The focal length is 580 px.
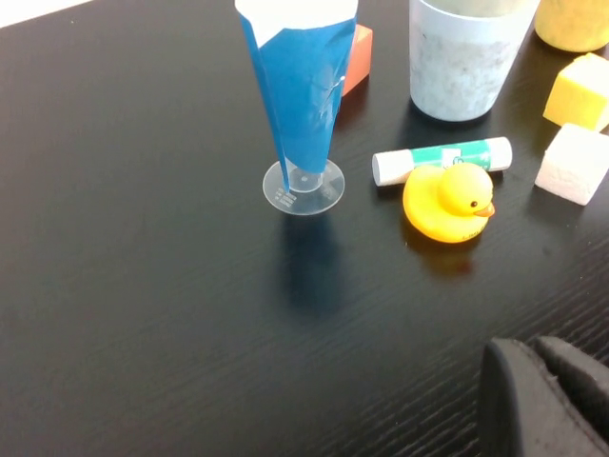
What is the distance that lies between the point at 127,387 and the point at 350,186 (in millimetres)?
181

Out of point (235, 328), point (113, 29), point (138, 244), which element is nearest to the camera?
point (235, 328)

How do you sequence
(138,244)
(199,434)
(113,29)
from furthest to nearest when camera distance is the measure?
(113,29), (138,244), (199,434)

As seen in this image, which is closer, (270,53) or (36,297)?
(270,53)

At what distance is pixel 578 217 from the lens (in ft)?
1.157

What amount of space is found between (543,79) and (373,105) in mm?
135

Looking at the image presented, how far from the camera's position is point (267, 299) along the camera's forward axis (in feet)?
1.041

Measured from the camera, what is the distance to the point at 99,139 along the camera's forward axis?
0.411 metres

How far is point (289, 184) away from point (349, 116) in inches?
3.58

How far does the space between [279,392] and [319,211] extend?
4.80 inches

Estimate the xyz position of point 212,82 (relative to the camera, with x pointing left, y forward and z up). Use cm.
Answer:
(7.4, 45.6, 12.0)

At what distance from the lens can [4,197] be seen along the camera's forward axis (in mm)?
374

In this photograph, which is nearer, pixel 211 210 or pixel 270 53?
pixel 270 53

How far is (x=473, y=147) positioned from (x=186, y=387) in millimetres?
226

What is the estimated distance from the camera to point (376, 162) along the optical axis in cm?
36.8

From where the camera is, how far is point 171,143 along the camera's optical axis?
1.337 feet

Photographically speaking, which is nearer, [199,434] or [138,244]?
[199,434]

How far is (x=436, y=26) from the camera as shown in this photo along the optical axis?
35.0 centimetres

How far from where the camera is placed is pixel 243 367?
0.952ft

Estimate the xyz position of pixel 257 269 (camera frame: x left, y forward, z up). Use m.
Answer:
(0.029, 0.331, -0.020)

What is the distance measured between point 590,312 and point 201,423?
207mm

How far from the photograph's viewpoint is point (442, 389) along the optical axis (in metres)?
0.280

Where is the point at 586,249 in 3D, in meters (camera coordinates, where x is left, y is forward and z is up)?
(-0.160, 0.336, -0.008)
